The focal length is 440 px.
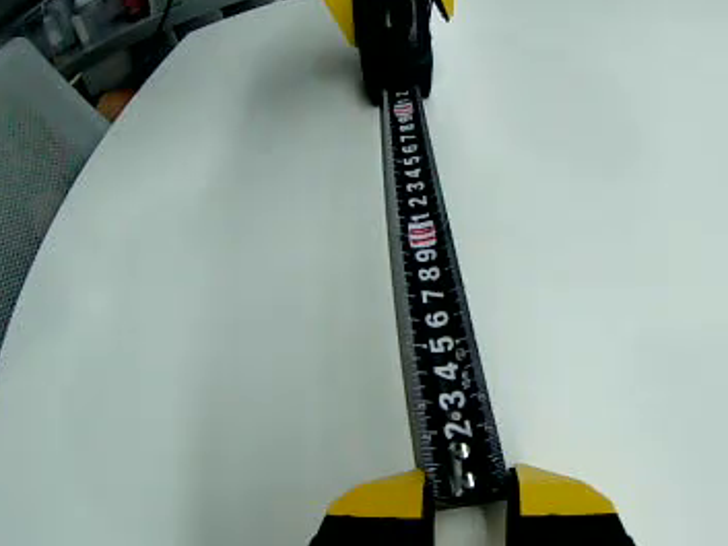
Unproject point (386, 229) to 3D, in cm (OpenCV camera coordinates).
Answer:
(1.0, -1.9, 19.6)

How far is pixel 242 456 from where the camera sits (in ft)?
0.483

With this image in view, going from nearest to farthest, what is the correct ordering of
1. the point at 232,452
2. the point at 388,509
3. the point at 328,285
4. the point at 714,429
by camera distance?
the point at 388,509 → the point at 714,429 → the point at 232,452 → the point at 328,285

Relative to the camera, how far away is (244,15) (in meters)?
0.497

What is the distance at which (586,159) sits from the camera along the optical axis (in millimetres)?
197

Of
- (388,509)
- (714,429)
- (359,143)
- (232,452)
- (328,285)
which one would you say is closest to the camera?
(388,509)

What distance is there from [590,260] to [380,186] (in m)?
0.107

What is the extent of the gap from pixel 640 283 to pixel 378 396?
11.2 centimetres

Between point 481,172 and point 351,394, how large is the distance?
0.409 feet

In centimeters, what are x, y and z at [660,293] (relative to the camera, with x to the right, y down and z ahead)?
(11.6, 0.9, 14.4)

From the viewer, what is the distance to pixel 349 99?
0.910ft

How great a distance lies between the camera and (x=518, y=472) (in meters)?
0.098

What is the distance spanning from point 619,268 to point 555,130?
10.0 cm

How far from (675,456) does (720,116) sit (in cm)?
23.2

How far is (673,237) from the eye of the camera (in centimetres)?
15.7

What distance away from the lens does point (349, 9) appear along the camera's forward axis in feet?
0.790

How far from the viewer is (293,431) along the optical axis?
0.149 m

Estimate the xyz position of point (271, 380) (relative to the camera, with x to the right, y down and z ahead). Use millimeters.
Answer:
(-37, 40, 164)

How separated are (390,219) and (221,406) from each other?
4.07 inches

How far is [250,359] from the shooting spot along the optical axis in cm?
17.1

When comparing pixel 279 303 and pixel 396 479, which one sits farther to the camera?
pixel 279 303

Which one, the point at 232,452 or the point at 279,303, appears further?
the point at 279,303

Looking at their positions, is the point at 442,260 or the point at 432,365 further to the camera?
the point at 442,260
